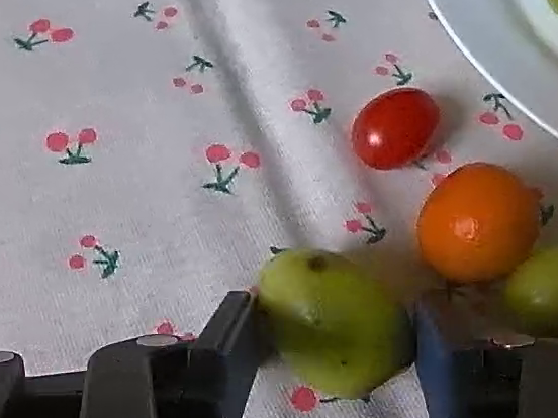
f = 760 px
Determine the physical width of the green fruit seen at (338, 324).
1. 34 mm
2. 99 mm
3. 168 mm
4. 58 mm

1. 34 mm

The small red tomato seen at (393, 128) from the green fruit seen at (338, 324), distance?
1. 111 mm
2. 64 mm
3. 190 mm
4. 326 mm

2. 64 mm

I'm wondering whether the small red tomato seen at (393, 128) is less wide than 40 mm.
1. No
2. Yes

2. Yes

